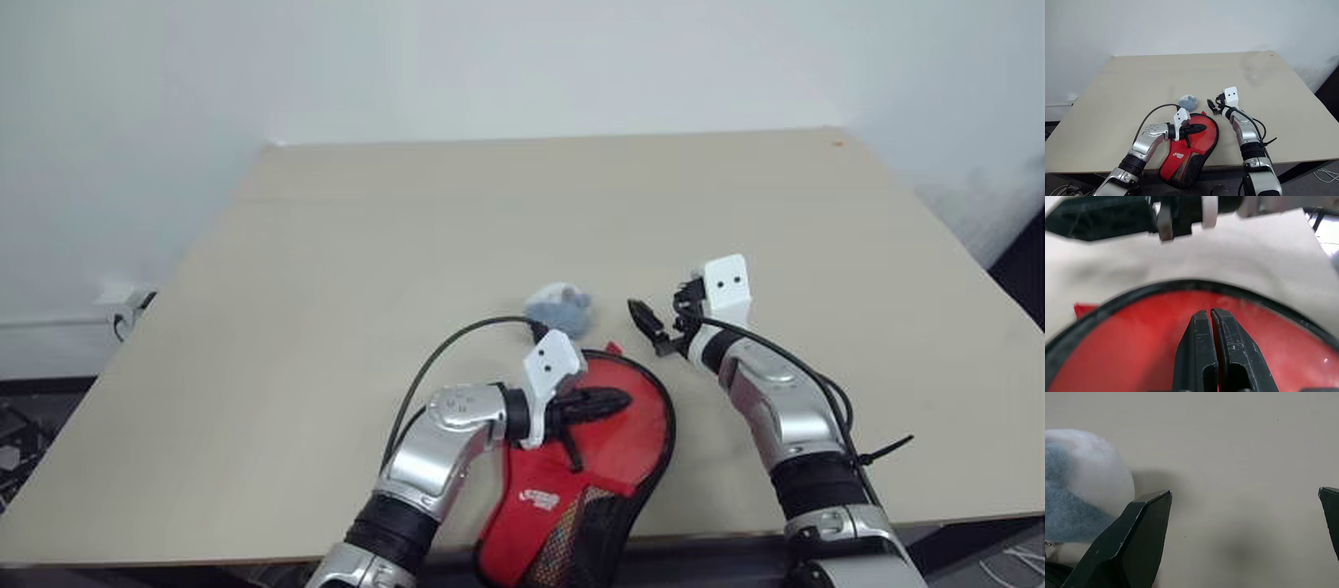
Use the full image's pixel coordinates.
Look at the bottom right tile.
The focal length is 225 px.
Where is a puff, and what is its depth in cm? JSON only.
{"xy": [1075, 484], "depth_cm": 11.6}
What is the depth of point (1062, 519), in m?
0.120
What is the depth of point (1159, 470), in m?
0.217
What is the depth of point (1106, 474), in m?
0.133
